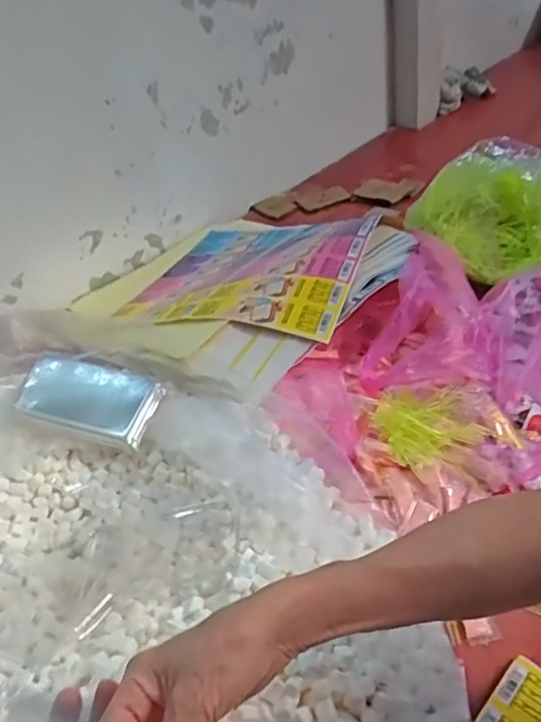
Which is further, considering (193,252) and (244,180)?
(244,180)

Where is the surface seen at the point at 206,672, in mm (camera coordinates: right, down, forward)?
(-32, 157, 290)

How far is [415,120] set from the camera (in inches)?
62.44

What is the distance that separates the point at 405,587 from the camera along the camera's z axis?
1.049 feet

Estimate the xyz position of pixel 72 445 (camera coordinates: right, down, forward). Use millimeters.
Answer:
(-204, 89, 631)

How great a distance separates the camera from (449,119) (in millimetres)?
1387

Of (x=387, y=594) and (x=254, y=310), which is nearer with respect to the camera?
(x=387, y=594)

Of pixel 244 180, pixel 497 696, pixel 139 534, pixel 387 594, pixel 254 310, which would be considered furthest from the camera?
pixel 244 180

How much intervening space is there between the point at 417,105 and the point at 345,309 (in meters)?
1.099

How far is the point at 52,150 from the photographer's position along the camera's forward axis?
33.62 inches

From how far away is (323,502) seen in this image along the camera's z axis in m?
0.517

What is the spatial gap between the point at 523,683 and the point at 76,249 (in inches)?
31.42

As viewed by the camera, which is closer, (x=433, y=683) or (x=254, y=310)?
(x=433, y=683)

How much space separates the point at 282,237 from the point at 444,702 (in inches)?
27.37

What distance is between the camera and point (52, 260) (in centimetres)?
89.2

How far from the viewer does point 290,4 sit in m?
1.075

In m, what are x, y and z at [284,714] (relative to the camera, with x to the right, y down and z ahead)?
(0.009, 0.226, 0.360)

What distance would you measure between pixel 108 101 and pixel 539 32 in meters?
1.573

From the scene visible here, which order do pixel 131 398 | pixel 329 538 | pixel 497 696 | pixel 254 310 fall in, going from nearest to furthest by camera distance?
pixel 497 696, pixel 329 538, pixel 131 398, pixel 254 310

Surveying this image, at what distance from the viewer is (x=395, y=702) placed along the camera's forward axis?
0.392 m

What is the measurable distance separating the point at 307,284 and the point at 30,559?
15.83 inches

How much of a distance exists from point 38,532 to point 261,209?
29.95 inches

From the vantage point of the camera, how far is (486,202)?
0.820m
